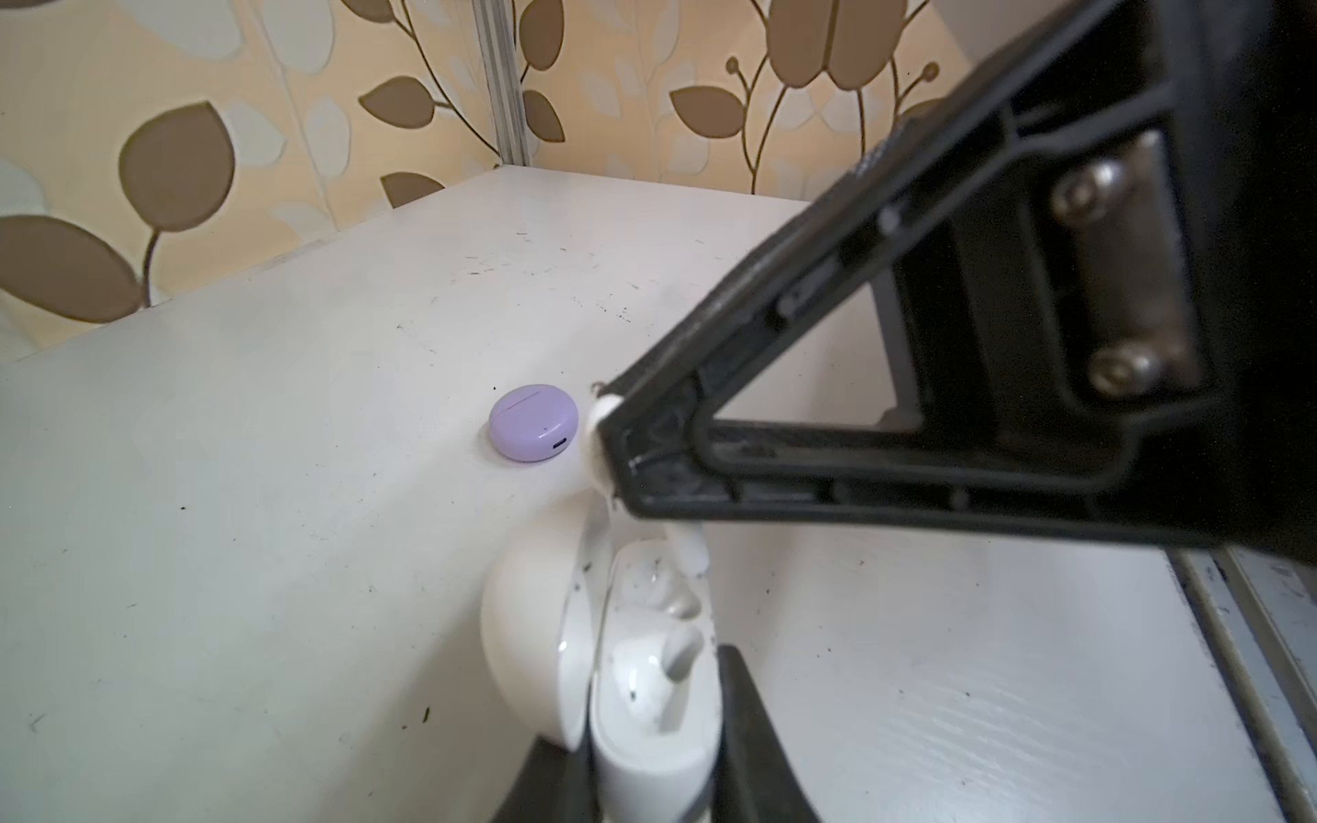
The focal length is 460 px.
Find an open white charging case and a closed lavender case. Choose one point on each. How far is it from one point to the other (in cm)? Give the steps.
Open white charging case: pixel (642, 698), depth ≈ 7.0 cm
Closed lavender case: pixel (534, 424), depth ≈ 24.9 cm
Gap in the image plane ≈ 7.3 cm
Depth gap = 24.9 - 7.0 = 17.9 cm
Distance = sqrt(gap in the image plane^2 + depth gap^2) = sqrt(7.3^2 + 17.9^2) = 19.3 cm
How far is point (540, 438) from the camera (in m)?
0.24
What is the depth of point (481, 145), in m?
0.71
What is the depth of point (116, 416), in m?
0.29
